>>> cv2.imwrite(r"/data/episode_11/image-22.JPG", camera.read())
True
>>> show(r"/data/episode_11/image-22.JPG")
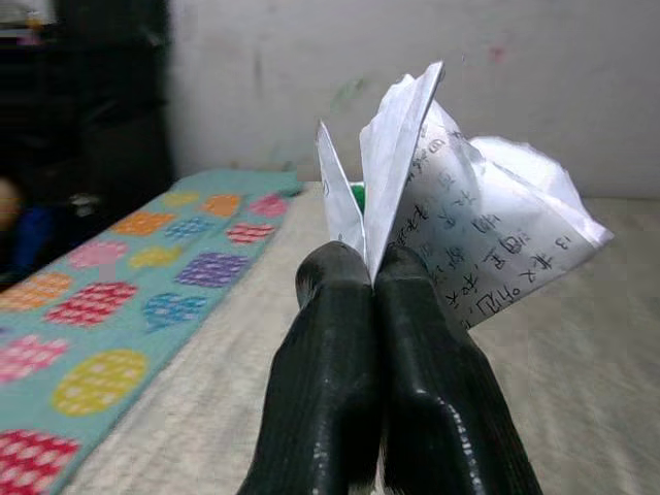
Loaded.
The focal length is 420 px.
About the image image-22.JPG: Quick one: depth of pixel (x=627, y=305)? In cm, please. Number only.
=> 75.2
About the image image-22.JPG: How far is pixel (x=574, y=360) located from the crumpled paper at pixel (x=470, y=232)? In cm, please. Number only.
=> 65.4
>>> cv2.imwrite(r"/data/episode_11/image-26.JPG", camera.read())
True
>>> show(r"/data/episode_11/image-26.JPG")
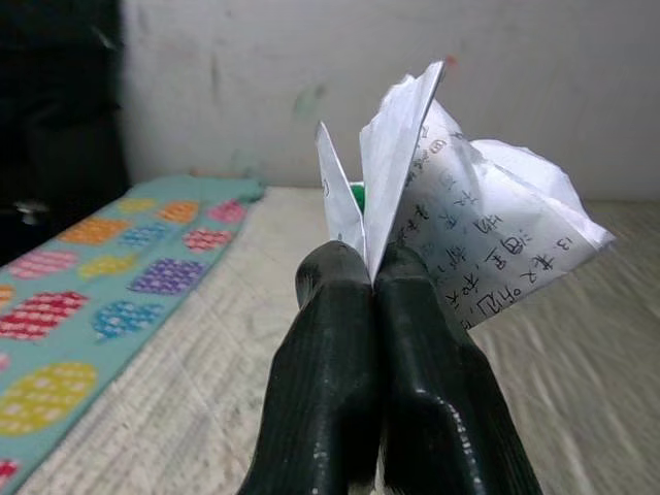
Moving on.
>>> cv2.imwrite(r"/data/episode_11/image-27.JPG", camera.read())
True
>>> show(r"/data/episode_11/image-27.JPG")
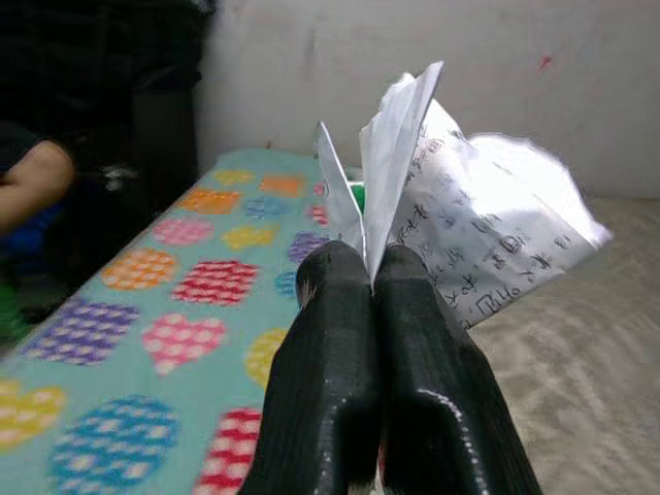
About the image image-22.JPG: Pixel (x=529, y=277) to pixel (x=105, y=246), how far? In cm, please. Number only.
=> 108.7
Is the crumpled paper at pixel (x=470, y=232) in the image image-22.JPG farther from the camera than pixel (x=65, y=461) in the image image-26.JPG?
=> no
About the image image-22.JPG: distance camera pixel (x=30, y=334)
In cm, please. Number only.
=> 75.1
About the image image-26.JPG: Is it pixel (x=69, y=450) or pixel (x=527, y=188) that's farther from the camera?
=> pixel (x=69, y=450)
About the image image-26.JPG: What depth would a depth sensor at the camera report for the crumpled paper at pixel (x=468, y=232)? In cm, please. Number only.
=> 10.7
